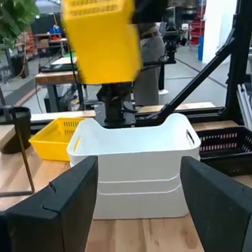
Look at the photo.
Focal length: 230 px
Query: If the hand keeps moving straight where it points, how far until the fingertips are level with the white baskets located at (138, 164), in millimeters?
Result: About 188 mm along the axis.
